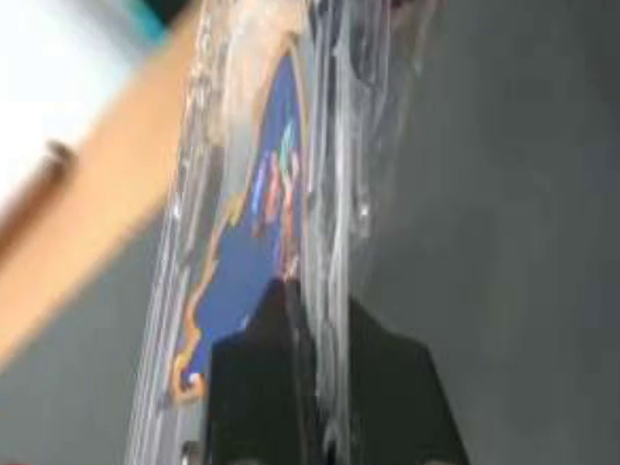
Operator: Need the farther of point (34, 91) and point (60, 457) from the camera.
Robot: Farther: point (34, 91)
Operator: Give the 3D distance separating point (16, 444) and point (34, 91). In mm, please.
Robot: 318 mm or so.
Operator: In the actual world, point (425, 101) is how far from point (482, 58) (mm)?
Robot: ~27 mm
Operator: Tell me if point (16, 444) is nearer to the camera than 260 mm. Reply YES or NO.
Robot: NO
Operator: how far point (112, 332) from point (586, 17)
In mm, please.
Robot: It comes to 299 mm.
Operator: For this photo, is point (425, 101) or point (112, 332) closer to the camera?
Robot: Point (425, 101) is the nearer one.
Operator: Guess how far point (482, 58) is from the lens. In mm, please.
Robot: About 300 mm from the camera.
Operator: Where along the depth axis is point (586, 17), counting from the camera (mm)?
Robot: About 269 mm.
